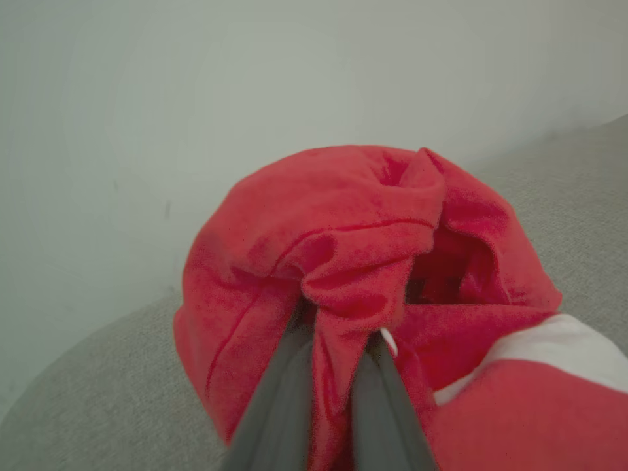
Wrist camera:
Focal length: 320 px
How far into the scene is the spot at pixel [135, 55], counting from the camera?
A: 0.847 m
B: 0.259 m
C: 0.468 m
B
For the log: distance between the spot at pixel [223, 40] and the spot at pixel [145, 319]?
A: 0.233 m
B: 0.424 m
C: 0.774 m
A
The spot at pixel [23, 140] is less than 0.62 m from camera, true?
A: Yes
B: No
A
Give me the depth of the spot at pixel [145, 319].
A: 0.112 m
B: 0.186 m
B
Say the depth of the spot at pixel [165, 401].
A: 0.073 m
B: 0.040 m
C: 0.236 m
D: 0.131 m
D
For the log: distance between the spot at pixel [135, 55] and the spot at pixel [165, 401]?
A: 0.451 m
B: 0.255 m
B
